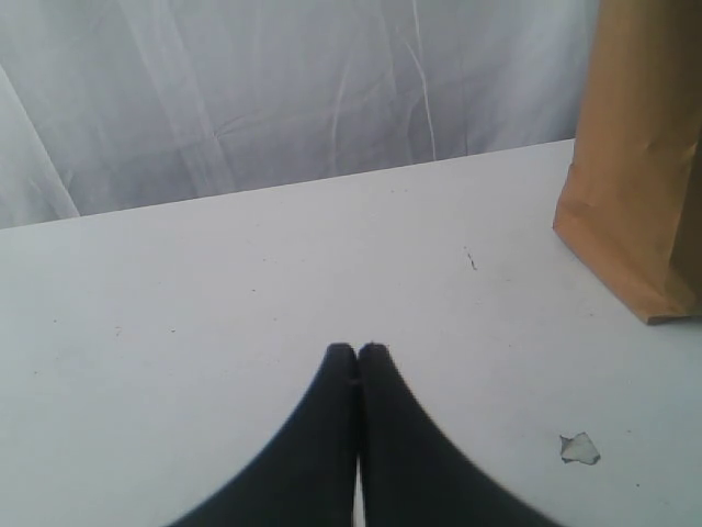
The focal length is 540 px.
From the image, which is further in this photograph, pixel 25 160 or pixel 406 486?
pixel 25 160

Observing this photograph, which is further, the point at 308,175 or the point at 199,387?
the point at 308,175

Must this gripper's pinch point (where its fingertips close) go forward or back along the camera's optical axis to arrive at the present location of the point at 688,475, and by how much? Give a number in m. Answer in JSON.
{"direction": "forward", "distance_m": 0.146}

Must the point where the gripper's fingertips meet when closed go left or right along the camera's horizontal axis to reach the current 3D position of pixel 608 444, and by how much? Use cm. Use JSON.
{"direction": "right", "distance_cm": 13.6}

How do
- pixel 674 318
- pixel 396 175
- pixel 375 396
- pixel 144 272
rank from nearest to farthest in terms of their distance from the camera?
pixel 375 396 → pixel 674 318 → pixel 144 272 → pixel 396 175

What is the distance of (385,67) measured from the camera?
696mm

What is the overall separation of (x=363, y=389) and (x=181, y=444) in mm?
285

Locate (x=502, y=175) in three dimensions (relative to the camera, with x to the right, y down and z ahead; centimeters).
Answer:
(17.9, -7.4, 63.0)

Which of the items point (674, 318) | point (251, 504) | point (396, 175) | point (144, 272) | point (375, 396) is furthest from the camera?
point (396, 175)

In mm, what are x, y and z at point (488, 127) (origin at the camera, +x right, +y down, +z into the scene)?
(191, -152, 740)

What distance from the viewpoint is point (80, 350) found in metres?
0.450

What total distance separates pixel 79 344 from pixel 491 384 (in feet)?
1.109

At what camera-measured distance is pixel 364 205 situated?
0.614 meters

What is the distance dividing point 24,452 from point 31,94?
1.743 feet

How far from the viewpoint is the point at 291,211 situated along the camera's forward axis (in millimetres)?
636

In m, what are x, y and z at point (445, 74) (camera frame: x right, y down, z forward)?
(0.125, -0.213, 0.701)

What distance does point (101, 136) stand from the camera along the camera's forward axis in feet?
2.456

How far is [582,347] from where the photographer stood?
1.172ft

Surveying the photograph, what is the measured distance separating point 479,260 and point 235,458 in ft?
0.853

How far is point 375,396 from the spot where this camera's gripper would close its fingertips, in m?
0.029

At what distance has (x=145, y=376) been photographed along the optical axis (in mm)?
406

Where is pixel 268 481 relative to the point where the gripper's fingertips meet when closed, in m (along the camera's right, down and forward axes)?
(-0.012, -0.001, -0.051)

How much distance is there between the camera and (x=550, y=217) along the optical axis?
517mm

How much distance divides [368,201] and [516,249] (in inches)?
7.91

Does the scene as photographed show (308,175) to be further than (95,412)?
Yes

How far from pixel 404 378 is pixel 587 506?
0.129 metres

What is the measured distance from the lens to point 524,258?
463 millimetres
